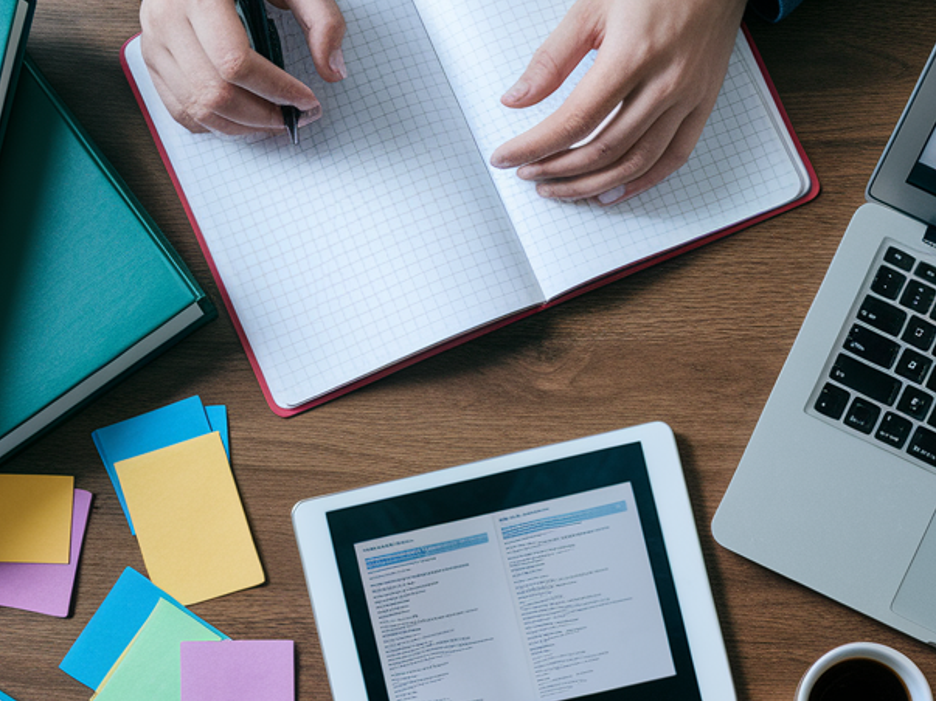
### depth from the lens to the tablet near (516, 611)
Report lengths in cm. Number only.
77.5

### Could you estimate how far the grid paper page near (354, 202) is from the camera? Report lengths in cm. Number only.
78.4

